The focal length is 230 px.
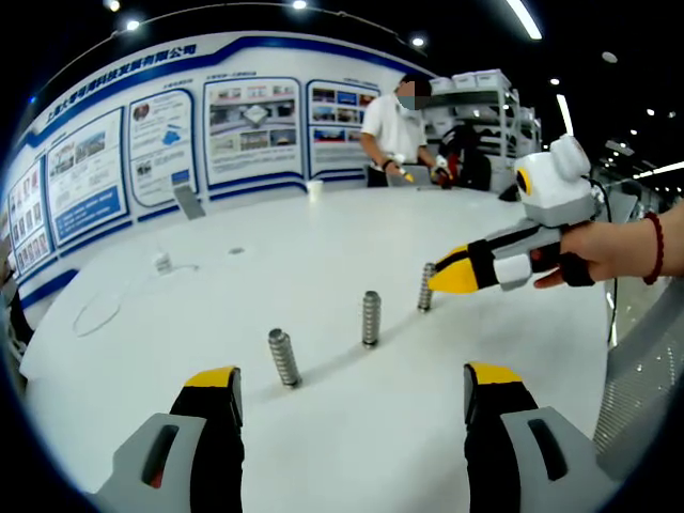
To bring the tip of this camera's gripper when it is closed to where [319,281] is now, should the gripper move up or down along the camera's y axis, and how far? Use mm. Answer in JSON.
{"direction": "up", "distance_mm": 31}

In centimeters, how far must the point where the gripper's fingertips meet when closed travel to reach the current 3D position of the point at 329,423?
6.1

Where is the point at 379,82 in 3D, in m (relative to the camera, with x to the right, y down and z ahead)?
(0.395, -2.228, 2.150)

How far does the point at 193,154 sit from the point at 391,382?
7.208 feet

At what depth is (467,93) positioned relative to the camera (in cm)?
160.2

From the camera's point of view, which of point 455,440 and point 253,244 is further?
point 253,244

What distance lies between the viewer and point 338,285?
30.9cm

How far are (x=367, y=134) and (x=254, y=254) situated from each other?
1281mm

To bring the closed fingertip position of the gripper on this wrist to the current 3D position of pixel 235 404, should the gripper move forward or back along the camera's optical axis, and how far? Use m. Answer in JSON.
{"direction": "back", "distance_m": 0.043}

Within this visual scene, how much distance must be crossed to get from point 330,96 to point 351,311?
98.28 inches

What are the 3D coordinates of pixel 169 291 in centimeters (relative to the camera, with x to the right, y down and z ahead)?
(-30.2, 4.9, 29.4)

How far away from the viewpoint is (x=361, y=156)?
8.036ft

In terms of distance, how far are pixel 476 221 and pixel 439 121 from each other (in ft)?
7.566

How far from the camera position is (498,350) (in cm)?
17.8

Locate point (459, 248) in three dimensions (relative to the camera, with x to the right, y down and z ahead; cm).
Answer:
(12.4, -1.5, 23.3)

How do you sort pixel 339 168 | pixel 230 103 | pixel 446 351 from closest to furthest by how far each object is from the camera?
pixel 446 351, pixel 230 103, pixel 339 168

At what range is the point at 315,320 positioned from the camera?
0.244 meters

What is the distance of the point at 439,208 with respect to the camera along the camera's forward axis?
767 mm

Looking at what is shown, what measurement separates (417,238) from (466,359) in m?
0.334

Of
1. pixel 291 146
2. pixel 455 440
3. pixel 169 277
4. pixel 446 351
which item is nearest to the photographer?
pixel 455 440

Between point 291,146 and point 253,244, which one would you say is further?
point 291,146

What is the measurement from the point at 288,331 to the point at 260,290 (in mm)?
104

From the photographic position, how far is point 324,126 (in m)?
2.065

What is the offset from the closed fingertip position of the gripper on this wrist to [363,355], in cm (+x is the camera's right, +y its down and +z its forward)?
(1.1, 2.7, 7.9)

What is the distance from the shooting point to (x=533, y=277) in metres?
0.297

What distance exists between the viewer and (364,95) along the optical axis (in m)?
2.136

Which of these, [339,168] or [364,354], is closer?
[364,354]
